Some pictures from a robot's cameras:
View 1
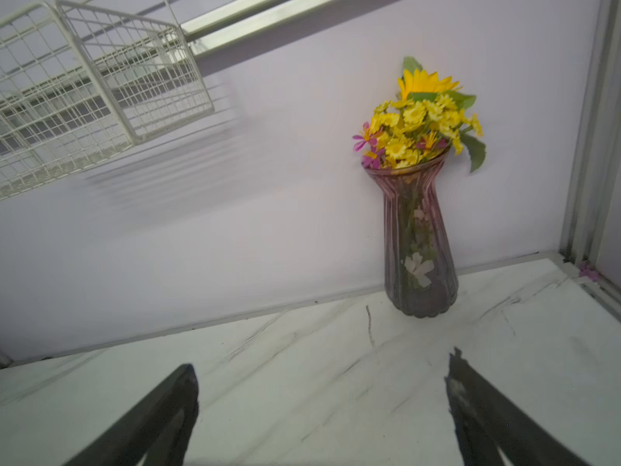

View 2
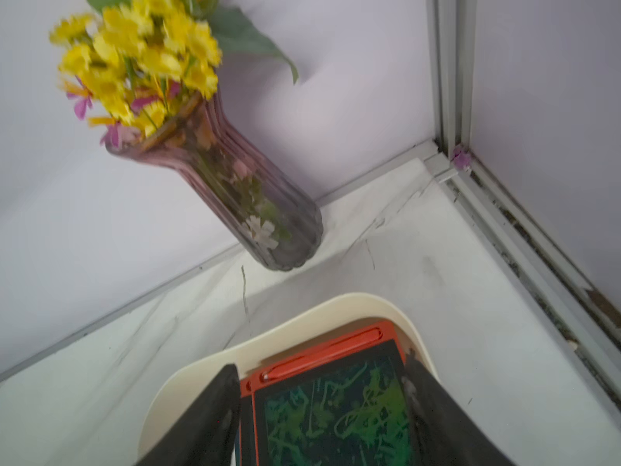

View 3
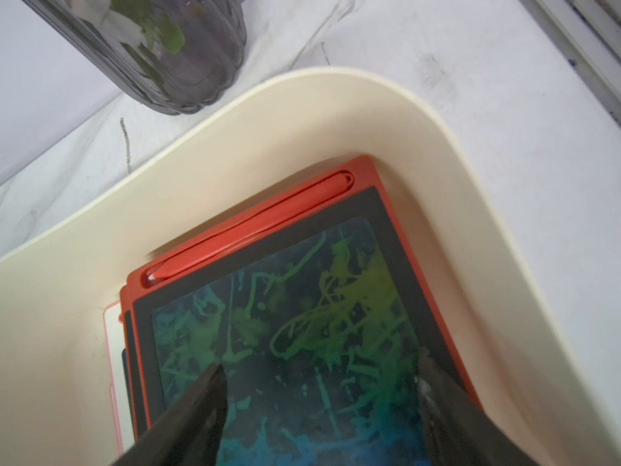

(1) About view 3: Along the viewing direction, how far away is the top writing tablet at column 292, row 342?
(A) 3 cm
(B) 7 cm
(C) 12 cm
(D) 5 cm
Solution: (C) 12 cm
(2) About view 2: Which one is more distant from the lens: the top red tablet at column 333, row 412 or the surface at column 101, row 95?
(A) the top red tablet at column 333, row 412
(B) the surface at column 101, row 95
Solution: (A) the top red tablet at column 333, row 412
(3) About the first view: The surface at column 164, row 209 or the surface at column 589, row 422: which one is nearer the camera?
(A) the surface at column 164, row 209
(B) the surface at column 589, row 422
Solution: (B) the surface at column 589, row 422
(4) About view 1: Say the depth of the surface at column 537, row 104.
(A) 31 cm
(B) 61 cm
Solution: (A) 31 cm
